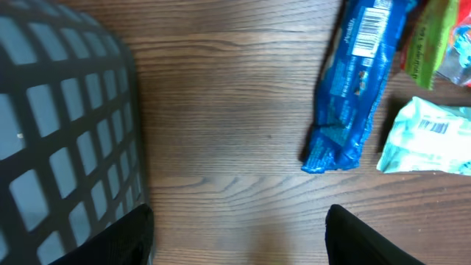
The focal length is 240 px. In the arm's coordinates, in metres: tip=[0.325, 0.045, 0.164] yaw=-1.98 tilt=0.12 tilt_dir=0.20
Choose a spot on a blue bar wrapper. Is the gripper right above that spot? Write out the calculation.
Blue bar wrapper: at (354, 74)
Spot straight below the gripper: (246, 108)
Gap right in the picture ≈ 0.093 m
Gap up in the picture ≈ 0.040 m
Picture right, in the arm's axes = (cos(yaw), sin(yaw)) = (cos(-1.98), sin(-1.98)) = (-0.398, -0.917)
Picture up, in the arm's axes = (-sin(yaw), cos(yaw)) = (0.917, -0.398)
Move = gap right × picture right + gap up × picture up = 0.093 × (-0.398, -0.917) + 0.040 × (0.917, -0.398) = (0.000, -0.101) m
Target = tip + move = (0.325, 0.045) + (0.000, -0.101) = (0.325, -0.056) m
Distance to move = √(0.000² + (-0.101)²) = 0.101 m
Lined up (within 0.02 m)? 0.101 ≥ 0.02, so no
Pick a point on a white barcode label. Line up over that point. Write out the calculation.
White barcode label: at (375, 18)
Spot straight below the gripper: (246, 108)
Gap right in the picture ≈ 0.101 m
Gap up in the picture ≈ 0.085 m
Picture right, in the arm's axes = (cos(yaw), sin(yaw)) = (cos(-1.98), sin(-1.98)) = (-0.398, -0.917)
Picture up, in the arm's axes = (-sin(yaw), cos(yaw)) = (0.917, -0.398)
Move = gap right × picture right + gap up × picture up = 0.101 × (-0.398, -0.917) + 0.085 × (0.917, -0.398) = (0.038, -0.126) m
Target = tip + move = (0.325, 0.045) + (0.038, -0.126) = (0.363, -0.081) m
Distance to move = √(0.038² + (-0.126)²) = 0.132 m
Lined up before moving (within 0.02 m)? 0.132 ≥ 0.02, so no
